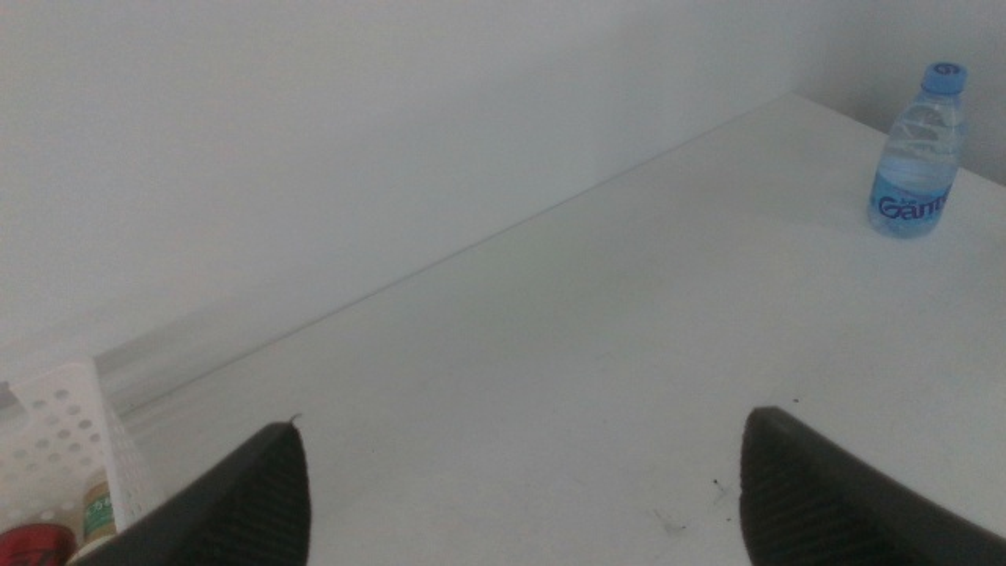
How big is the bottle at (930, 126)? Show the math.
Actual span ~ 16.3 cm
Opposite edges: (895, 235), (952, 62)
Apparent span = sqrt((952 - 895)**2 + (235 - 62)**2) = 182 px
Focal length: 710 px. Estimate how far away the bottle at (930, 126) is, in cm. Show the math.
Distance from the camera = focal length * actual span / apparent span = 710 * 16.3 / 182 = 63.6 cm
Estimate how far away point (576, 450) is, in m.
0.557
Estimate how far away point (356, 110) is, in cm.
60.2
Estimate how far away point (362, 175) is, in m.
0.641
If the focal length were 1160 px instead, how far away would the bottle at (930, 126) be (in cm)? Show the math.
Distance from the camera = focal length * actual span / apparent span = 1160 * 16.3 / 182 = 103.9 cm
